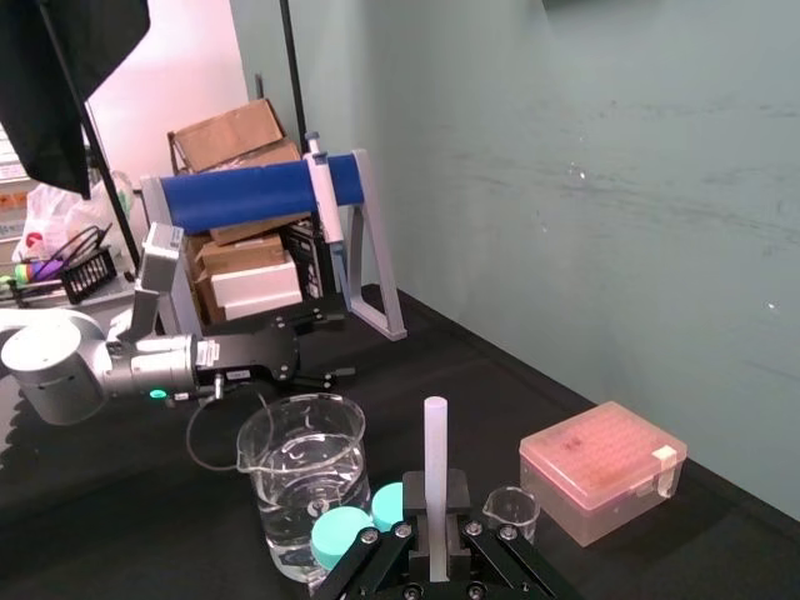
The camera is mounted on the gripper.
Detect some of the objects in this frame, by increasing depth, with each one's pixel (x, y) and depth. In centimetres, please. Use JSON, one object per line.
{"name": "turquoise cap", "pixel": [334, 533], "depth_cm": 26.9}
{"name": "turquoise cap", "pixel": [386, 505], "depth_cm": 28.4}
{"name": "small glass beaker", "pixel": [303, 455], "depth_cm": 38.5}
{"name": "small glass beaker", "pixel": [506, 505], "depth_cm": 39.1}
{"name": "black plastic basket", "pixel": [81, 279], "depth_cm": 120.9}
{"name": "white plastic bag", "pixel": [96, 210], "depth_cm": 127.2}
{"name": "white plastic bag", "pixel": [44, 231], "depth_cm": 130.1}
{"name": "cardboard box", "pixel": [214, 141], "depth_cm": 171.6}
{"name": "cardboard box", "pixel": [214, 259], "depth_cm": 178.3}
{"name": "cardboard box", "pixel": [235, 310], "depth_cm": 179.6}
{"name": "cardboard box", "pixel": [258, 283], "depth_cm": 180.6}
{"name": "cardboard box", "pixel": [284, 150], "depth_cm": 180.7}
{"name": "cardboard box", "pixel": [231, 234], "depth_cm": 184.5}
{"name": "cardboard box", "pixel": [194, 244], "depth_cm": 216.0}
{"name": "cardboard box", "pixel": [210, 313], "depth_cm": 223.6}

